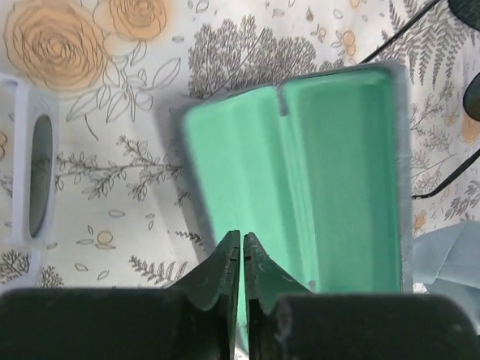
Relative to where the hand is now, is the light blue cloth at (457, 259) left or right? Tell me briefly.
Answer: Right.
